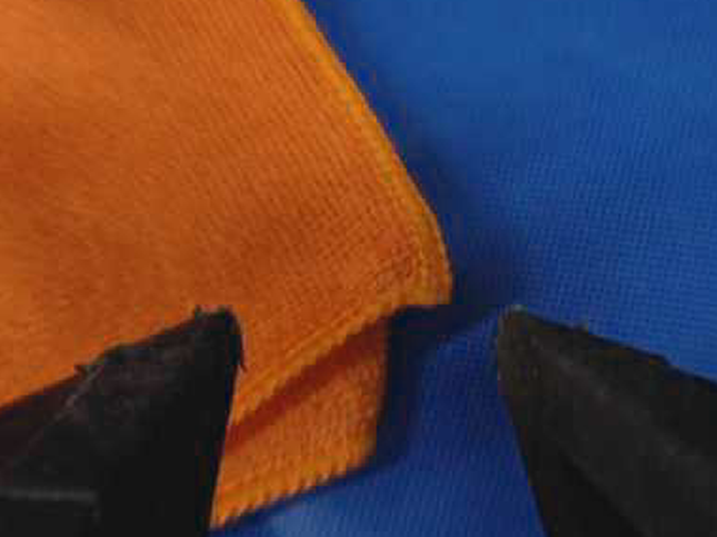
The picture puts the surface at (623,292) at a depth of 22.4 centimeters.
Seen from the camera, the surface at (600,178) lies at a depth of 23.0 centimeters.
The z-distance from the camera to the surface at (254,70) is 22.8 centimeters.
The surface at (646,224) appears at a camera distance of 22.8 centimeters.
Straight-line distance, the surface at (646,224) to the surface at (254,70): 7.7 centimeters.
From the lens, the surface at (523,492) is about 21.1 centimeters away.
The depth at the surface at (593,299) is 22.3 centimeters.
